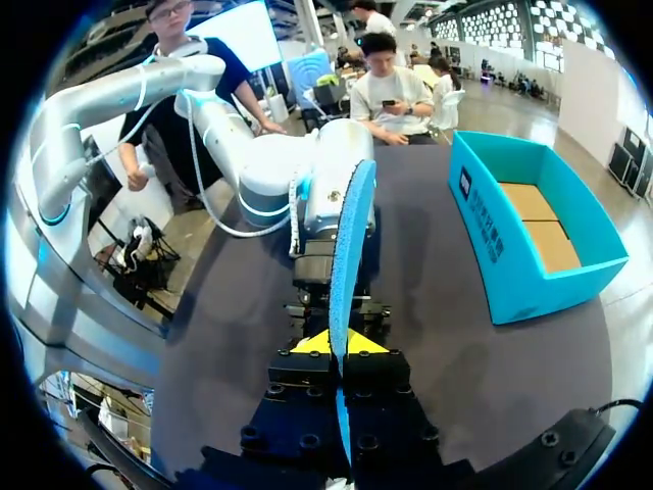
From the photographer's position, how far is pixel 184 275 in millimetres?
1610

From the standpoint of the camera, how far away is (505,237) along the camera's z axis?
226mm

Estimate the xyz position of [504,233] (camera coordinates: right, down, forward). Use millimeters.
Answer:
(220, -24, 228)

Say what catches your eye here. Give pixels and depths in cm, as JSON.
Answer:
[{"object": "insole", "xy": [347, 236], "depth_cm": 8.5}]

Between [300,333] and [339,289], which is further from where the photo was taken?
[300,333]

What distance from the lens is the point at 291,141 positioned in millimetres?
282

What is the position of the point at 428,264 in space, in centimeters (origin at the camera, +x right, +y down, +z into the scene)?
(14.9, 2.4, 34.7)

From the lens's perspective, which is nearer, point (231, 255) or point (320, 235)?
point (320, 235)

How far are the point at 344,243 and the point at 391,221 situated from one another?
14.19 inches

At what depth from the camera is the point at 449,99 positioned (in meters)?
1.312

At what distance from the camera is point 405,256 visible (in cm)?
36.7

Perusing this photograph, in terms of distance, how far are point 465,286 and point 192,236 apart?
2.497 metres

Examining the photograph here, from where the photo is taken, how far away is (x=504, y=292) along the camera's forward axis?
0.751 feet

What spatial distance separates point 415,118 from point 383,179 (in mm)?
883

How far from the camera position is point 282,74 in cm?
345.2

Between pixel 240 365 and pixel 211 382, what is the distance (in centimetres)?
7.4

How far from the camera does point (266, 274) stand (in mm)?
404

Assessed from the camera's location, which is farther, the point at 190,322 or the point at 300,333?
the point at 190,322
